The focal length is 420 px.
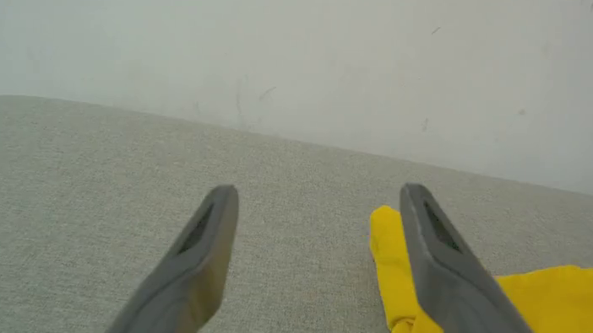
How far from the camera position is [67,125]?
40.2cm

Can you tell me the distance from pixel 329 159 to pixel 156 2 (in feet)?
1.005

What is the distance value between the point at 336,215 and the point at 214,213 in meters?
0.230

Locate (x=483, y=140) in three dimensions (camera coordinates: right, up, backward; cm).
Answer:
(27.1, 3.7, -58.2)

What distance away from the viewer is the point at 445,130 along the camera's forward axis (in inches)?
22.75

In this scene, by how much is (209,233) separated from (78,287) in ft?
0.605

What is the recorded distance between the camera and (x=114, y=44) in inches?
21.71

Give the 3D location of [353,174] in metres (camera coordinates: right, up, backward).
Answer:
(0.052, -0.008, -0.380)

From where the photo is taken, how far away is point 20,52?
56.8cm

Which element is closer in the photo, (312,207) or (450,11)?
(312,207)

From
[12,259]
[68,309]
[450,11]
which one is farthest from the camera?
[450,11]

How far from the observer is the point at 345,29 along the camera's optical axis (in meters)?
0.513

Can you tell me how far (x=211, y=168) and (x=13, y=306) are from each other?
17.0 cm

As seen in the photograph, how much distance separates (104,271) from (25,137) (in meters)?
0.193

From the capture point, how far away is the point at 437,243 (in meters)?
0.081

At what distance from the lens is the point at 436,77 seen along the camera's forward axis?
0.537 meters

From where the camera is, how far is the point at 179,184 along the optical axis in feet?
1.092

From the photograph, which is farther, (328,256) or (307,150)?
(307,150)

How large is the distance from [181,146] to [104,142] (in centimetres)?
6.5

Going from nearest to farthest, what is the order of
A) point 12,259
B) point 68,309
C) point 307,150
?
point 68,309 < point 12,259 < point 307,150

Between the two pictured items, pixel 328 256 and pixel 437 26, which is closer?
pixel 328 256

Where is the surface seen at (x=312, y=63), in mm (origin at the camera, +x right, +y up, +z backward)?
(21, 136, -542)

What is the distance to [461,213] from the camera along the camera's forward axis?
35.7cm
